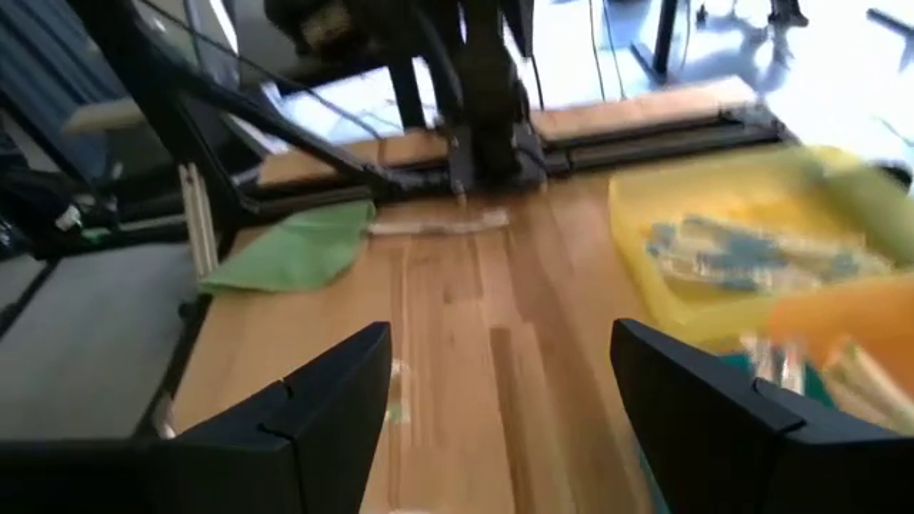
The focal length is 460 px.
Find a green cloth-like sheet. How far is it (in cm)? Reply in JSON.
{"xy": [296, 257], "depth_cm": 55.7}
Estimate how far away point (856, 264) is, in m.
0.43
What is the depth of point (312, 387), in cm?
7.1
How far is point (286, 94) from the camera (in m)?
0.88
